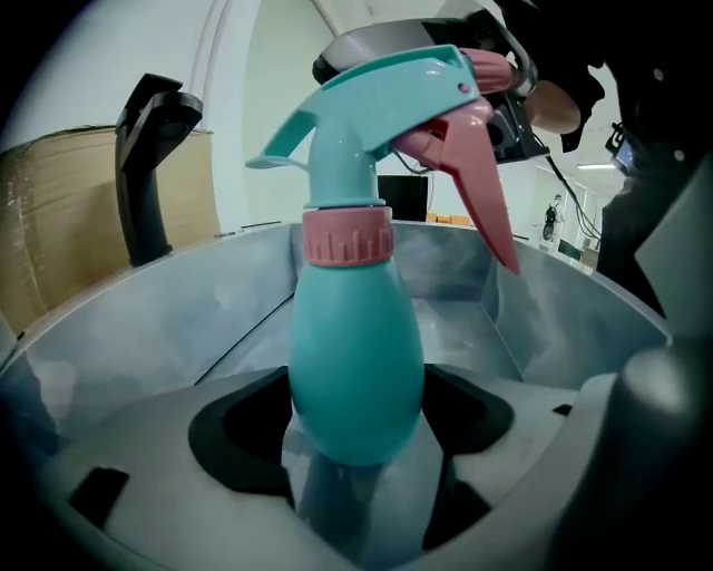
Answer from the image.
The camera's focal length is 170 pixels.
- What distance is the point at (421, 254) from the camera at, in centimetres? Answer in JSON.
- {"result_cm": 25.6}
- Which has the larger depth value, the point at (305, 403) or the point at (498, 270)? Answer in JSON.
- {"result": "point at (498, 270)"}
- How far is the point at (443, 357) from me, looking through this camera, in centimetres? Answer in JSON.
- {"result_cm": 17.2}
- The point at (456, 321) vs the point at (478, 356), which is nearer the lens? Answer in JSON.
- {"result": "point at (478, 356)"}
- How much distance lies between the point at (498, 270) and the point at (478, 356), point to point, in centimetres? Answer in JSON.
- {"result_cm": 12.9}
